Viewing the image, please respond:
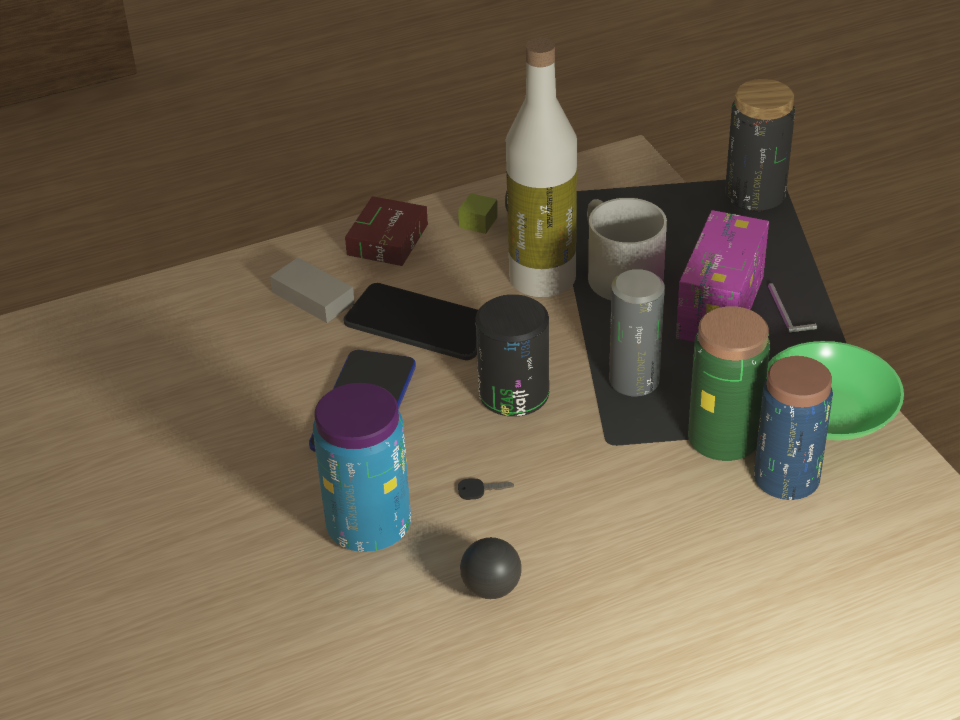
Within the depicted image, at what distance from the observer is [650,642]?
1.493 meters

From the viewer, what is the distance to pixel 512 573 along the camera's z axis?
1507mm

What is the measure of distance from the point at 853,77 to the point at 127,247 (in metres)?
1.597

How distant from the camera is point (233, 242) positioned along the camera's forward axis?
3.239 metres

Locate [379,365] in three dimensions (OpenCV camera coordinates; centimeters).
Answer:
(-10.7, 0.6, 177.4)

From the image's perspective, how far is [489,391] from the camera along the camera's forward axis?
1.704 m

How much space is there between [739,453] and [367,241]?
0.519 m

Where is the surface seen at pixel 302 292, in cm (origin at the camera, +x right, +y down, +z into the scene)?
(-19.8, -7.5, 184.7)

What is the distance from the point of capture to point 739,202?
196.4 cm

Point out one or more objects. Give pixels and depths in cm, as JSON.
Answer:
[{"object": "bottle", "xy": [541, 183], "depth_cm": 176.0}, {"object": "can", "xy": [636, 332], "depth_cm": 167.2}]

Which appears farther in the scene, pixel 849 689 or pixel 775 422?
pixel 775 422

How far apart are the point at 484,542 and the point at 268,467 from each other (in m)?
0.276

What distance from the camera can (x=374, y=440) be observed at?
4.890ft

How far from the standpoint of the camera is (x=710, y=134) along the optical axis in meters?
3.465

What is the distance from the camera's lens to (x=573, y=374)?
1.765 meters

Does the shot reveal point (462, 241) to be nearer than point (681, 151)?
Yes

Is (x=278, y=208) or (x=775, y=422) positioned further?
(x=278, y=208)

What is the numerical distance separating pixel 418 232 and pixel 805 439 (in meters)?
0.585
